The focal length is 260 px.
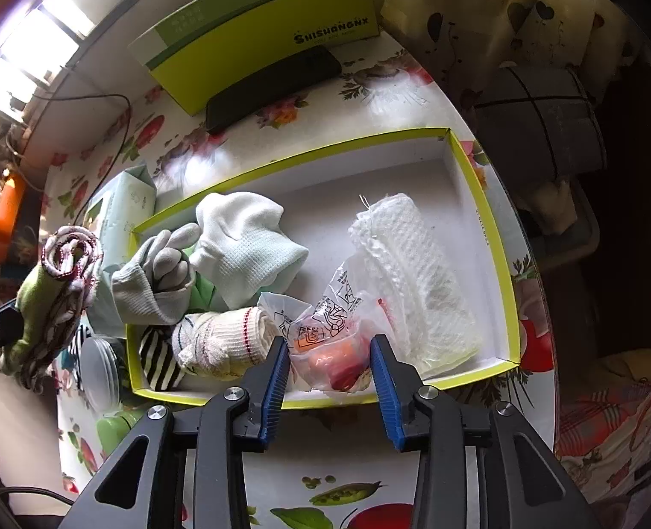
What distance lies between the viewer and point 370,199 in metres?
0.180

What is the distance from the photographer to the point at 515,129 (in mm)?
323

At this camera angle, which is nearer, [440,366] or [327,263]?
[440,366]

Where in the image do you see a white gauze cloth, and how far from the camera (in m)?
(414,275), 0.135 m

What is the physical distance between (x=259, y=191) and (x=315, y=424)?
0.575 feet

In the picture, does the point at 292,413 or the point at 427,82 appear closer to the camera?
the point at 292,413

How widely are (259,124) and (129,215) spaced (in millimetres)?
160

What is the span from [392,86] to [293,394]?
0.276m

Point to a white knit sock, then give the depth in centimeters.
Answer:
(226, 339), 13.7 centimeters

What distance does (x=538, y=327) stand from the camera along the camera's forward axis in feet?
0.415

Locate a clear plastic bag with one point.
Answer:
(329,331)

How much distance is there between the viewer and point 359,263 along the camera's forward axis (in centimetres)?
14.6

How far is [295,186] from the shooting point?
19.3 centimetres

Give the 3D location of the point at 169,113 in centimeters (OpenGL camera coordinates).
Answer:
(-24.4, 23.9, -30.9)

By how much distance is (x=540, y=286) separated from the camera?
5.20 inches

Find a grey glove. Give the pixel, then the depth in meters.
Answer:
(158,275), 0.152 meters

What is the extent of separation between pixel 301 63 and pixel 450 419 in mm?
336

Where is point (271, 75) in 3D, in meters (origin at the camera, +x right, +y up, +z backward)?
(-0.063, 0.221, -0.245)

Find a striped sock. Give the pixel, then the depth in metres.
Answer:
(158, 361), 0.168 metres

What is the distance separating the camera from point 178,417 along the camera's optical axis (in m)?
0.066

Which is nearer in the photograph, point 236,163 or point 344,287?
point 344,287

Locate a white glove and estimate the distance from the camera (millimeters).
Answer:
[247, 245], 153 millimeters

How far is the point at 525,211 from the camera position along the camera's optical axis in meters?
0.405
